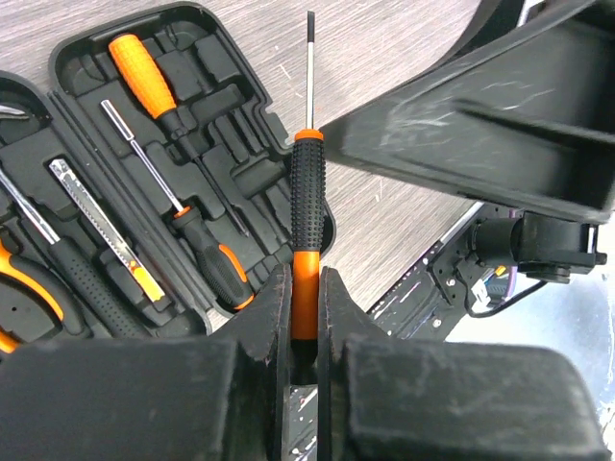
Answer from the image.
Say how far the surface at (40, 131) is from the surface at (412, 154). Reply in plain English. Answer: The vector from the surface at (40, 131) to the surface at (412, 154) has a length of 10.6 inches.
Could you estimate how far the surface at (80, 141) is from the camera? Reply in plain English. Answer: The surface at (80, 141) has a depth from the camera of 10.6 inches.
What's the distance to the surface at (553, 212) from the camera position? Reply in plain English. Answer: The z-distance from the camera to the surface at (553, 212) is 4.4 inches.
